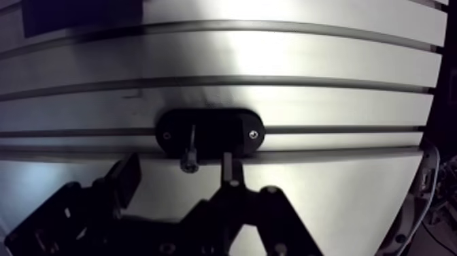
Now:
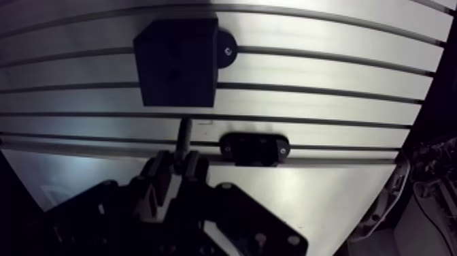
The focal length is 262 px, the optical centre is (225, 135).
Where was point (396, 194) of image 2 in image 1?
[427, 198]
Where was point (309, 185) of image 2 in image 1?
[301, 195]
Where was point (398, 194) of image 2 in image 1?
[429, 198]
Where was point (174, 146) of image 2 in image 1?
[98, 138]
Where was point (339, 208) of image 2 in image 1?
[349, 229]
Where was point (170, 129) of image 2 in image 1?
[90, 110]
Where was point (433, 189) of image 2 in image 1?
[442, 213]
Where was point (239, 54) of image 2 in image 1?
out of view
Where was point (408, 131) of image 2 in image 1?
[431, 99]
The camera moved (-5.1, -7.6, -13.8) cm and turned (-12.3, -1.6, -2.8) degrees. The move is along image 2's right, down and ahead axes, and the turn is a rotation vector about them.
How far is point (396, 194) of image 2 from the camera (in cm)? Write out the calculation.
Same point in image 1: (427, 198)
Lens distortion: too large to triangulate
Depth ≈ 41.9 cm
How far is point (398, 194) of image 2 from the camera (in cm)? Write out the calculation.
Same point in image 1: (429, 198)
Lens distortion: too large to triangulate
Depth ≈ 41.8 cm
